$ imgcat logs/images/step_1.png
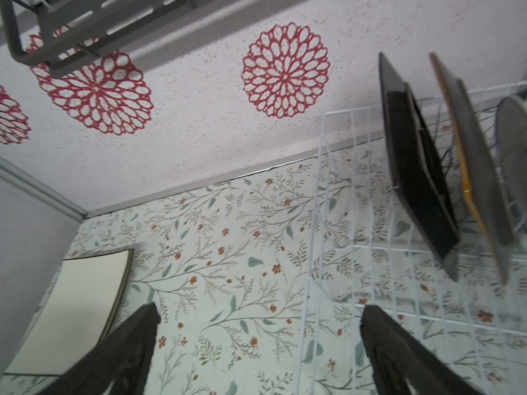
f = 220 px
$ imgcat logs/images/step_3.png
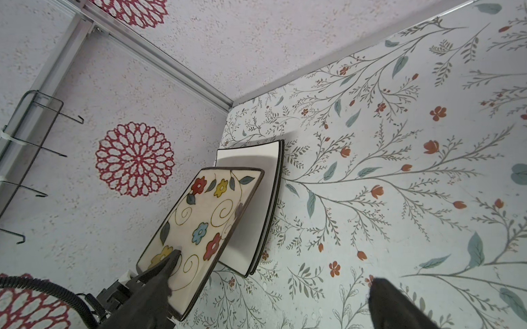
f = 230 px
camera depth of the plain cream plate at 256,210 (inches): 15.2
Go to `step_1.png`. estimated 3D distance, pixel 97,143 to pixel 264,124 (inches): 16.0
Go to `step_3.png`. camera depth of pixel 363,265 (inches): 10.4
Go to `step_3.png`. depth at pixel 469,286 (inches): 7.7
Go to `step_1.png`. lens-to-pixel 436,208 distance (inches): 8.5
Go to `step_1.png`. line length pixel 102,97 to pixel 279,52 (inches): 14.4
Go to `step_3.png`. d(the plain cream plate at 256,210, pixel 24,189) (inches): 17.0
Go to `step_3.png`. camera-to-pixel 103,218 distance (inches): 20.4
